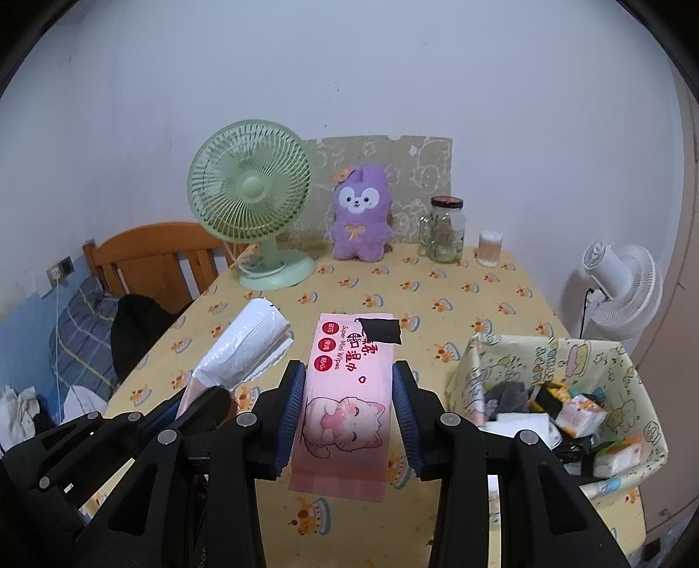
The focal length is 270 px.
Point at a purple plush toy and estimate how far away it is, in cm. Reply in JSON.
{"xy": [361, 214], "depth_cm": 56.4}
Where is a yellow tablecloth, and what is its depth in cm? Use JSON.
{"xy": [393, 289], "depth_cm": 49.6}
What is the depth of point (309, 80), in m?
0.49
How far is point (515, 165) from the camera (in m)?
0.53
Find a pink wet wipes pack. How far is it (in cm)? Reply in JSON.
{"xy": [345, 393], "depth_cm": 11.2}
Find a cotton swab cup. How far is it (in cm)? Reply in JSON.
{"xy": [489, 249], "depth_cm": 53.8}
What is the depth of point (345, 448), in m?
0.10
